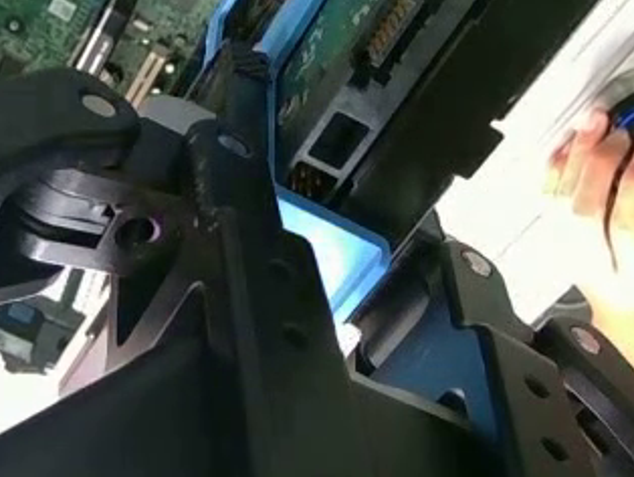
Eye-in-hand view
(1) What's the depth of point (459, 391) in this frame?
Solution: I'd estimate 103 mm.
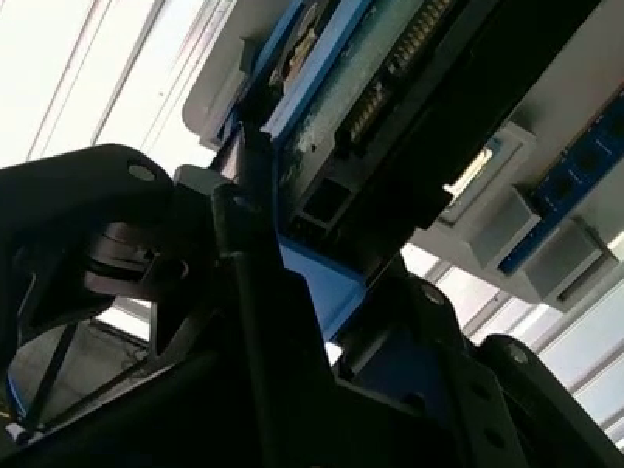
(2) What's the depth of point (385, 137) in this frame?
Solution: I'd estimate 109 mm.
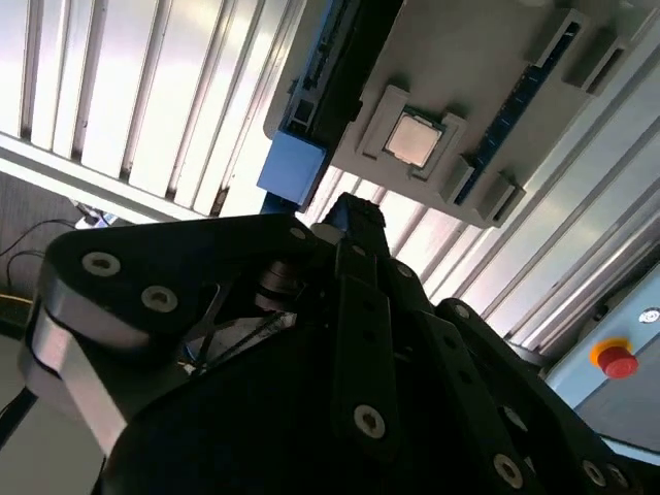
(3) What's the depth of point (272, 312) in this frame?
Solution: I'd estimate 115 mm.
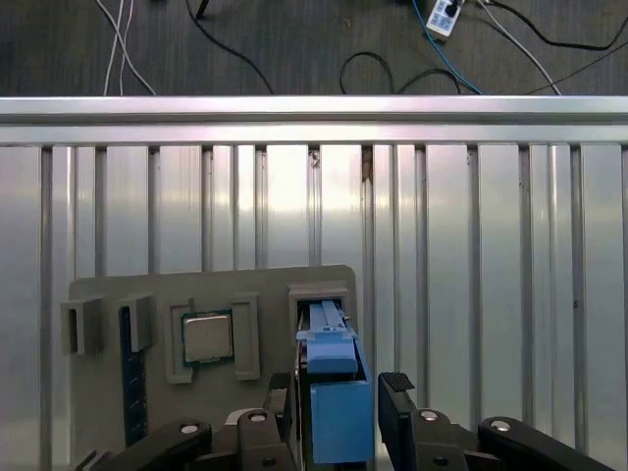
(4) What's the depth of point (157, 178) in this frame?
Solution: I'd estimate 295 mm.
